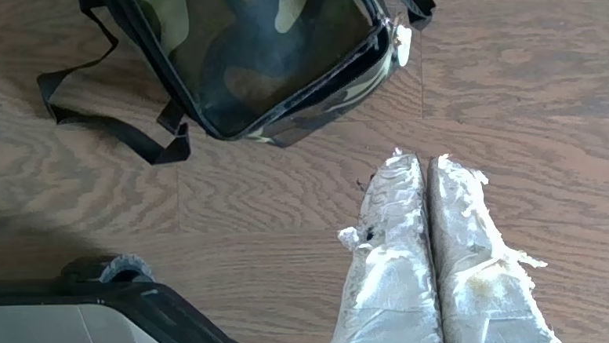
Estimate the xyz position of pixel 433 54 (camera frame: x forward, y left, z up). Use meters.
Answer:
(0.591, -0.153, 0.138)

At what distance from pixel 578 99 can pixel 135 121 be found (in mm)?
532

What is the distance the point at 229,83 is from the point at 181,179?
22.2 cm

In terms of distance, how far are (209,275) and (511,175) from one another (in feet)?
1.264

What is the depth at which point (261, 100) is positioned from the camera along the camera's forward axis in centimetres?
45.5

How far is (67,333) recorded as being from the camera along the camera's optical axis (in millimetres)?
392

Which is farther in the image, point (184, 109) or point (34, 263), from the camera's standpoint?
point (34, 263)

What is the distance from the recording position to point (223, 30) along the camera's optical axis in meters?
0.460

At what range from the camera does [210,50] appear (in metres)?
0.462

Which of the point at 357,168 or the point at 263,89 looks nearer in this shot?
the point at 263,89

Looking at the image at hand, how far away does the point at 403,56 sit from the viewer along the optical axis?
49.1cm

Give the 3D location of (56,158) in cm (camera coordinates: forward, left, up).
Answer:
(67.9, 30.2, 1.4)

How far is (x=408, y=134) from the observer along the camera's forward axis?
1.951 ft

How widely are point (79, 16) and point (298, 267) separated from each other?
16.02 inches

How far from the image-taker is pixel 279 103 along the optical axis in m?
0.450

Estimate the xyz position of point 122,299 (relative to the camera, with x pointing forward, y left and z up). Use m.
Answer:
(0.397, 0.134, -0.096)

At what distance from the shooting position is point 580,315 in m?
0.552

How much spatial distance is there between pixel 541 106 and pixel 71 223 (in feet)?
1.939

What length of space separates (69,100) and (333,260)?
1.252ft

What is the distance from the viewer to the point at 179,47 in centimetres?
46.7

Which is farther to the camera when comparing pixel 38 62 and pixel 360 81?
pixel 38 62
